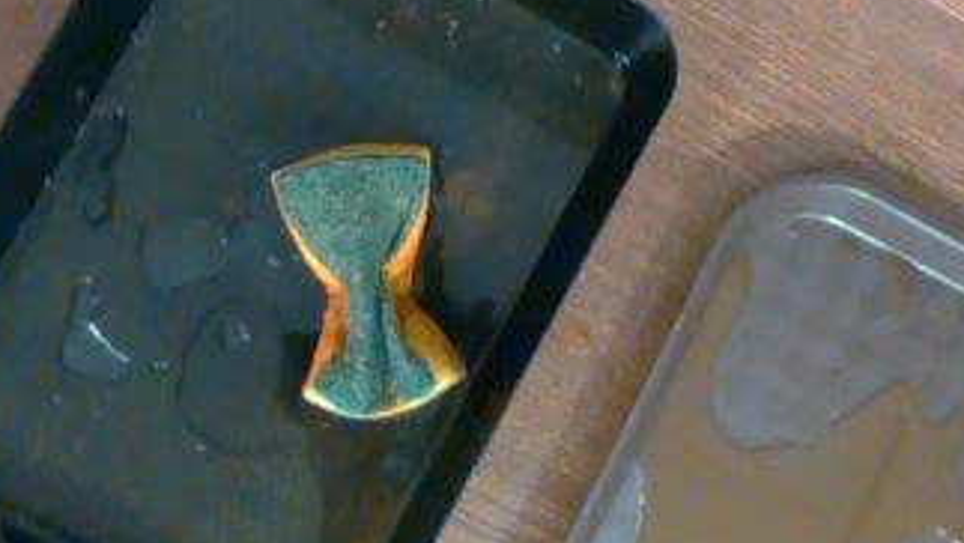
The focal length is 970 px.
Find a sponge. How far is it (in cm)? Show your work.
Location: (350, 192)
Edge pixels: (348, 147), (389, 415)
Size in the image = √((389 - 348)² + (415 - 147)²) = 271 px
Actual size ≈ 9.2 cm
Distance = focal length × actual size / size in the image = 970 × 9.2 / 271 = 32.9 cm
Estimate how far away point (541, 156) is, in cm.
36.4
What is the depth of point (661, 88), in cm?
33.7
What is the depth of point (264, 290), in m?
0.350
